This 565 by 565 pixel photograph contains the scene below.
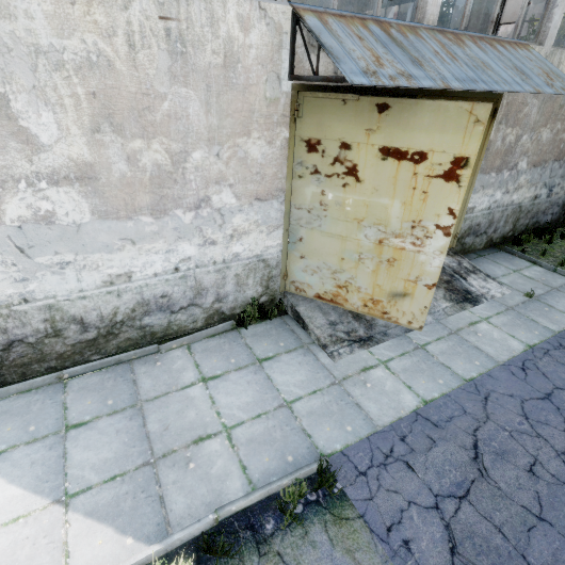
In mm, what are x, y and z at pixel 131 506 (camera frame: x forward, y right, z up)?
(4064, -1754, -2587)

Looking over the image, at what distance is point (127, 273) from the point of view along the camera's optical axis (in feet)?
18.1

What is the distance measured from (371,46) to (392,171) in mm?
1804

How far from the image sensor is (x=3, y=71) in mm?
3651

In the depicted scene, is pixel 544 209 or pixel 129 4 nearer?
pixel 129 4

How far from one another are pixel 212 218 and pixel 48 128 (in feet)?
8.34

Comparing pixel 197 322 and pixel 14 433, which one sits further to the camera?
pixel 197 322

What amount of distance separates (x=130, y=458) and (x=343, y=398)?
317cm

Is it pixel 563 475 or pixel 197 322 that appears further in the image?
pixel 197 322

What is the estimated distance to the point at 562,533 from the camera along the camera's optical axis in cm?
413

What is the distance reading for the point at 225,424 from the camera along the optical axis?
5.05 meters

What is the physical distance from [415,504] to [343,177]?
4717mm

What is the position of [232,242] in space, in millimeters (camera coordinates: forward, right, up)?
(6214, -918, 749)

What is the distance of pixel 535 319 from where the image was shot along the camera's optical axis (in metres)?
7.76

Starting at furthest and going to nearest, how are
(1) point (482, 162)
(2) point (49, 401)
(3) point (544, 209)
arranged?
(3) point (544, 209), (1) point (482, 162), (2) point (49, 401)

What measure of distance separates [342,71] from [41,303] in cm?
535

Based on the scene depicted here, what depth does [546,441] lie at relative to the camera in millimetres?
5138

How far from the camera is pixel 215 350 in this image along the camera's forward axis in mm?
6336

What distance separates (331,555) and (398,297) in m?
3.99

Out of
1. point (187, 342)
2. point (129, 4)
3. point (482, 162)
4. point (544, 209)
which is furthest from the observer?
point (544, 209)

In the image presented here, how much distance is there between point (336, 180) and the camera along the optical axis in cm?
582

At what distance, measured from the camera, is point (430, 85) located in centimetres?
469

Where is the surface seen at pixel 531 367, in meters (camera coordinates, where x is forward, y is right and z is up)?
(6.44, 4.54, -1.53)
